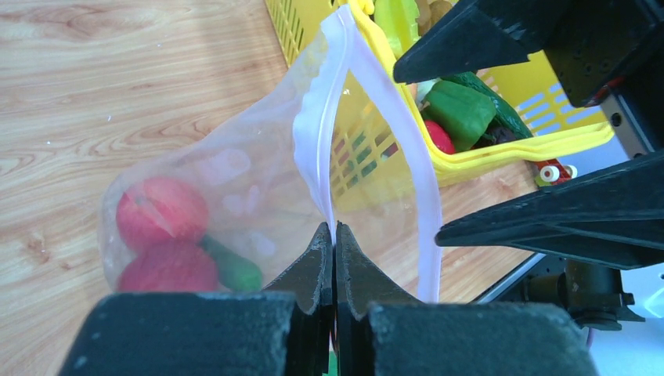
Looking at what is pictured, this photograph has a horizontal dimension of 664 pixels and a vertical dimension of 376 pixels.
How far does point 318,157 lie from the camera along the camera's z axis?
0.12m

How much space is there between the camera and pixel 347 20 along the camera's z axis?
0.521 feet

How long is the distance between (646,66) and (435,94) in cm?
28.7

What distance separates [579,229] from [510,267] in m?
0.47

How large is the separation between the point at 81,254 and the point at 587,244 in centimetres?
41.9

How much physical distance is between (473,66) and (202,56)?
1.352 ft

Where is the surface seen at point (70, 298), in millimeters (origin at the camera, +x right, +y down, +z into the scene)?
(-262, 105, 326)

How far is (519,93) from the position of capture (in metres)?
0.47

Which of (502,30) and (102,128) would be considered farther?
(102,128)

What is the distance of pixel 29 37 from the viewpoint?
0.40 meters

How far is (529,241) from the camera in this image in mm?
131

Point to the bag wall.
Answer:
(153, 212)

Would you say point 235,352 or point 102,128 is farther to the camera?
point 102,128

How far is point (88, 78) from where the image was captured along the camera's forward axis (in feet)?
1.32

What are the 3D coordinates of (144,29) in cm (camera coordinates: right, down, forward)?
(-26.1, -21.8, 45.1)

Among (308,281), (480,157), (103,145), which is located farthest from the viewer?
(103,145)

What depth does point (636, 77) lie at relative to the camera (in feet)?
0.45

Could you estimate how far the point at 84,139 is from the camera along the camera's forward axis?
0.38 metres
